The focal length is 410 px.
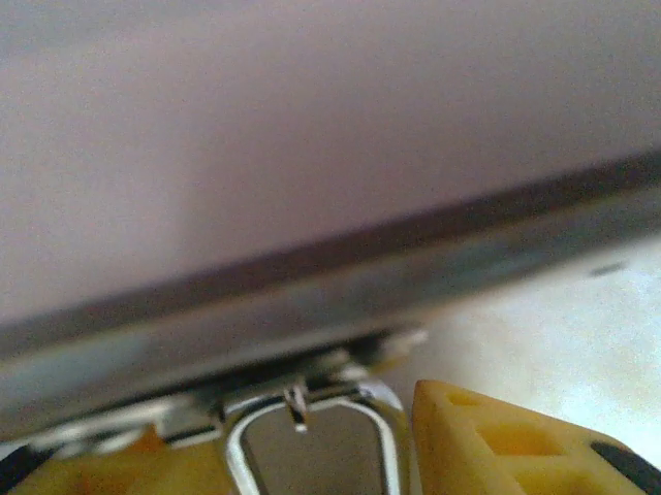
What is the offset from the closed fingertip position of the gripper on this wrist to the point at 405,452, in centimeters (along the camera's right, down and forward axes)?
(1.8, 1.3, 0.1)

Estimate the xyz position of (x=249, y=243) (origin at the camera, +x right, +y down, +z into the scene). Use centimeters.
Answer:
(-1.9, -0.2, 10.4)

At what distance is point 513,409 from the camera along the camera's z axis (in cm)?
7.5

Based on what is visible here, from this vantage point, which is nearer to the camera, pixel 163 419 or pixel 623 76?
pixel 163 419

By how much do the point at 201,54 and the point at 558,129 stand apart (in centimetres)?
10.2

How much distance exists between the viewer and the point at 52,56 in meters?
0.116

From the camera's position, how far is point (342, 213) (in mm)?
105

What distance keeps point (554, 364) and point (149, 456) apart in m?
0.091

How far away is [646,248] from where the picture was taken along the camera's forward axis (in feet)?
0.343

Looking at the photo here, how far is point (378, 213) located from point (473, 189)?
0.026 metres

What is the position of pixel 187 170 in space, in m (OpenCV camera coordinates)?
(-0.036, -0.021, 0.107)

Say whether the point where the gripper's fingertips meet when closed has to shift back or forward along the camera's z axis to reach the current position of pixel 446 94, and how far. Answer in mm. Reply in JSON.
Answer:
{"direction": "forward", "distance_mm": 19}

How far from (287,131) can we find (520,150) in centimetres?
6.3

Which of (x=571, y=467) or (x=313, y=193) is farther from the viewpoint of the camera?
(x=313, y=193)

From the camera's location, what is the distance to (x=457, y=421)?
7.1 centimetres

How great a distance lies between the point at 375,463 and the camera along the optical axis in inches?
3.70

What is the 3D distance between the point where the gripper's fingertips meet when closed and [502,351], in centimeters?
4.5

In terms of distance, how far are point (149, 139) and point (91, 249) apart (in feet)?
0.106

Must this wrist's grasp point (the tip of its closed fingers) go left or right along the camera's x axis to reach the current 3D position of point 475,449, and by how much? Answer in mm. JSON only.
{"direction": "right", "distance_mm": 23}

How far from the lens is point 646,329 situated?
0.330 feet

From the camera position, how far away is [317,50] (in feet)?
0.378

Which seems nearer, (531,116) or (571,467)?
(571,467)

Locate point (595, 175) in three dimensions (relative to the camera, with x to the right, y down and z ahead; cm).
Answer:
(7.3, -2.0, 10.8)

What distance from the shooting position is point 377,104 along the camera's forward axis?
112mm

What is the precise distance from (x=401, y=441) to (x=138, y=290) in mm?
74
